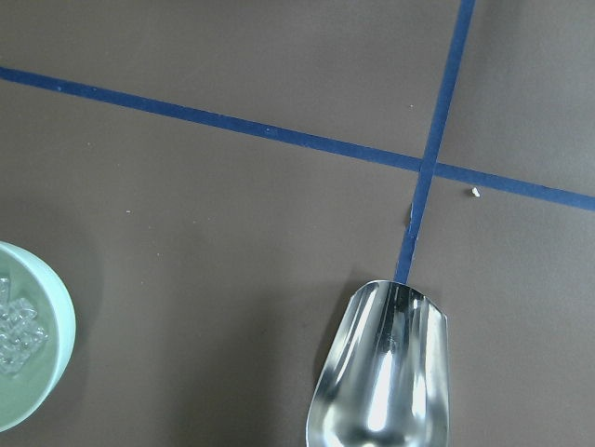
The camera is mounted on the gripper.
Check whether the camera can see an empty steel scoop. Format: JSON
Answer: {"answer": true}
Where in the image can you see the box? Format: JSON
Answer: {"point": null}
